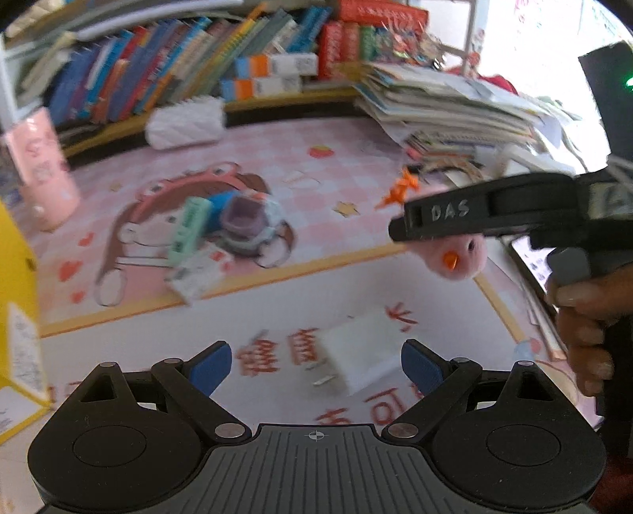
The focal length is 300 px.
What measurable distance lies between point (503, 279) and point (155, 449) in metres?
0.299

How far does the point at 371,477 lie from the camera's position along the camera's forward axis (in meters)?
0.046

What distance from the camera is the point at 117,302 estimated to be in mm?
219

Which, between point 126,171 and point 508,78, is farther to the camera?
point 508,78

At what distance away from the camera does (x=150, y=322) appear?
0.687 ft

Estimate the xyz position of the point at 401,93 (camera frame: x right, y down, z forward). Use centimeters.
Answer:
(11.1, -23.9, 33.1)

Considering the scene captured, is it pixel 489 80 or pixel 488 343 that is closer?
pixel 488 343

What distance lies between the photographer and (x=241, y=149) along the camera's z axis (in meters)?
0.400

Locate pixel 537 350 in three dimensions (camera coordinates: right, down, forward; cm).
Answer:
(19.2, 6.8, 20.0)

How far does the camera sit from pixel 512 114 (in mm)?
336

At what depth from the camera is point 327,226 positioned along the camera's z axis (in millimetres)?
289

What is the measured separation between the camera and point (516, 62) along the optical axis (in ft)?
2.331

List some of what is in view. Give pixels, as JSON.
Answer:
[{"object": "white charger block", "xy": [360, 364]}]

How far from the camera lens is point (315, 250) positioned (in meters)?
0.268

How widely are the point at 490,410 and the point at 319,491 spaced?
0.155 ft

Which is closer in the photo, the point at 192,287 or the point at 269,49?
the point at 192,287

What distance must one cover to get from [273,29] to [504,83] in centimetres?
51.4

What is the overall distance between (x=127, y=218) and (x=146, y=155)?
0.175 m
